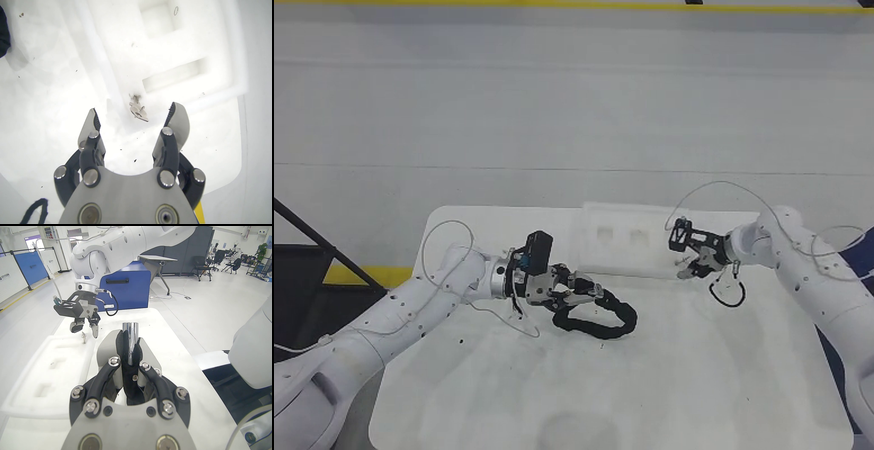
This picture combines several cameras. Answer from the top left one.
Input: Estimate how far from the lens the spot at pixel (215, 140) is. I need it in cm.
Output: 22 cm
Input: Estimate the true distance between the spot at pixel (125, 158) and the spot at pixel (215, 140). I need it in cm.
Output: 21 cm
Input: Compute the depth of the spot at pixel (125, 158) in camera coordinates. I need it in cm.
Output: 22 cm
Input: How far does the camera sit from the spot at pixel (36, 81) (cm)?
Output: 17 cm
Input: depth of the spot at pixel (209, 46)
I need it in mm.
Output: 138 mm
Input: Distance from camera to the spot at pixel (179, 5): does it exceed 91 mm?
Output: yes
